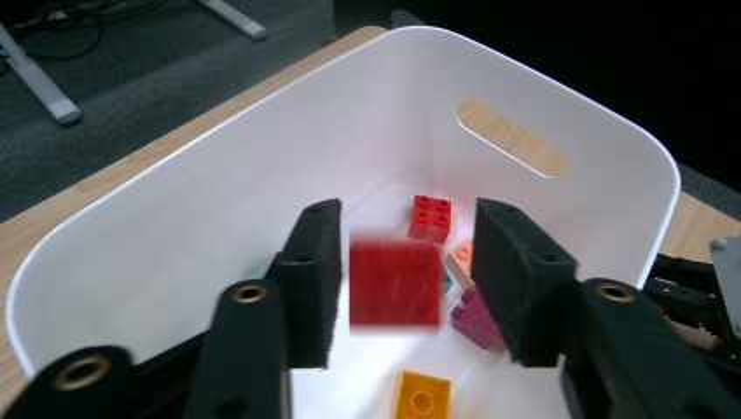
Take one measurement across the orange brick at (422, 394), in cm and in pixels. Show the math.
True span ≈ 3.2 cm
Opposite edges: (397, 394), (450, 394)
Apparent span = 450 − 397 = 53 px
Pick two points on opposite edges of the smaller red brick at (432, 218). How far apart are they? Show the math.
True span ≈ 3.2 cm
Opposite edges: (410, 215), (450, 222)
Apparent span = √((450 − 410)² + (222 − 215)²) = 41 px
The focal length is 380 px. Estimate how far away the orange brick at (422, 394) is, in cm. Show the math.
Depth = focal length × true span / apparent span = 380 × 3.2 / 53 = 22.9 cm
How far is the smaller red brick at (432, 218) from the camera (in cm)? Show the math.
Depth = focal length × true span / apparent span = 380 × 3.2 / 41 = 29.7 cm
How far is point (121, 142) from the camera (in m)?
1.20
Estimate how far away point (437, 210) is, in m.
0.31
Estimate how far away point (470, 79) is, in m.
0.25
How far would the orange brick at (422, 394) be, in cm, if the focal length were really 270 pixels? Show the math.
Depth = focal length × true span / apparent span = 270 × 3.2 / 53 = 16.3 cm
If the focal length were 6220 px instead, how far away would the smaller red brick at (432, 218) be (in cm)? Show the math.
Depth = focal length × true span / apparent span = 6220 × 3.2 / 41 = 485.5 cm
